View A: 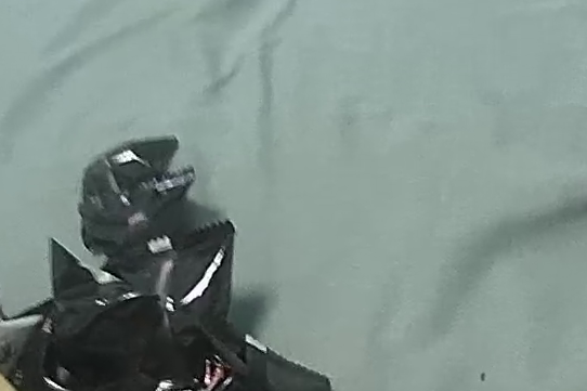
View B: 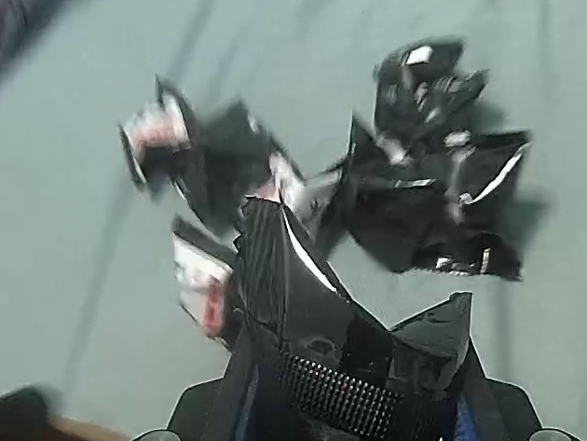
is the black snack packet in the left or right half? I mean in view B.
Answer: right
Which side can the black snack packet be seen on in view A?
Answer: left
